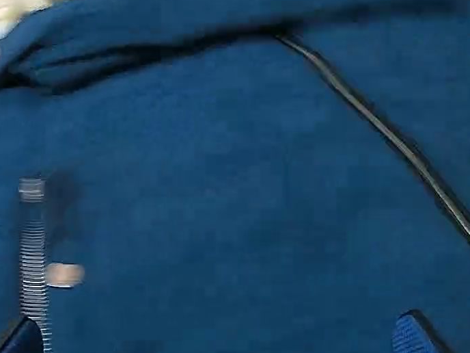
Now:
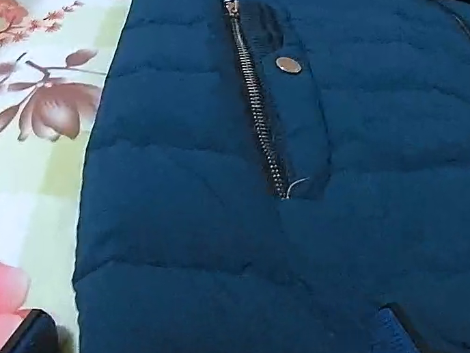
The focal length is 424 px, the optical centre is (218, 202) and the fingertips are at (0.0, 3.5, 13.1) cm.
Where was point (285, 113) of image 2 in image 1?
[51, 352]
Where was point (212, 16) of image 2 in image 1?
[11, 218]
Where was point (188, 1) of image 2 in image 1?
out of view
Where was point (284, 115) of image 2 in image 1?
out of view
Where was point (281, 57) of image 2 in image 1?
[55, 266]
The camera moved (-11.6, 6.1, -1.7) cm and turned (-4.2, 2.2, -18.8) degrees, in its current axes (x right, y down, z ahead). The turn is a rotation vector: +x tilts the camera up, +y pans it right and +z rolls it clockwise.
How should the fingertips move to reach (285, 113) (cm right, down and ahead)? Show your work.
Same point in image 1: (51, 352)
Lens distortion: too large to triangulate
Depth by eye ≈ 17.3 cm
Right of the camera = (x - centre x) × depth / focal length = (285 - 218) × 17.3 / 424 = 2.7 cm
Down from the camera = (y - centre y) × depth / focal length = (113 - 202) × 17.3 / 424 = -3.6 cm
From the fingertips = (right, down, depth) - fingertips = (2.7, -3.6, 17.3) - (0.0, 3.5, 13.1) = (2.7, -7.1, 4.2) cm
Between the fingers? no
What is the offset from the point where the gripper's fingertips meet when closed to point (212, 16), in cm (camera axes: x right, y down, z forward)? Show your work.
Same point in image 1: (11, 218)
Lens distortion: too large to triangulate
Depth by eye ≈ 22.8 cm
Right of the camera ≈ -0.4 cm
Down from the camera ≈ -10.7 cm
From the fingertips = (right, down, depth) - fingertips = (-0.4, -10.7, 22.8) - (0.0, 3.5, 13.1) = (-0.4, -14.2, 9.7) cm
Between the fingers? no
